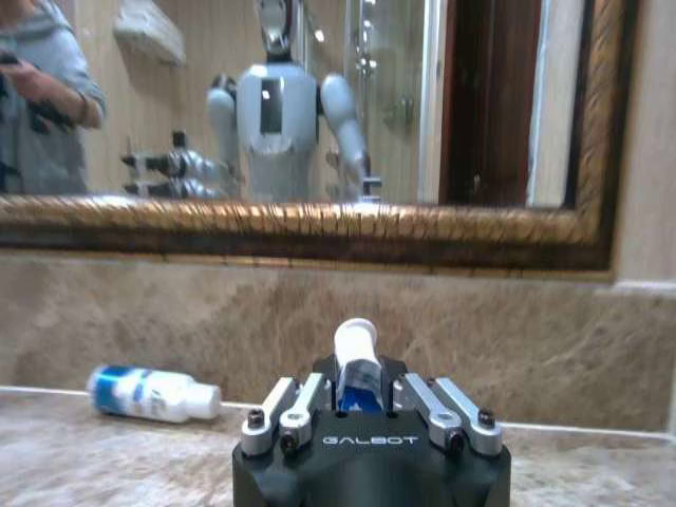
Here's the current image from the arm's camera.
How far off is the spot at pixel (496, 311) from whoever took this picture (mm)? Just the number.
364
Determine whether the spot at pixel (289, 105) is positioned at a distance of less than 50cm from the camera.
no
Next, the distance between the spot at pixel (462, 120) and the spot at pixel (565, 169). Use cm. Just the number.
110.8
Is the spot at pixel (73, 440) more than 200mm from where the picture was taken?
yes
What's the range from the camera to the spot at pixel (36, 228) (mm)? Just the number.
394
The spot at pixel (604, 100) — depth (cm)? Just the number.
32.7
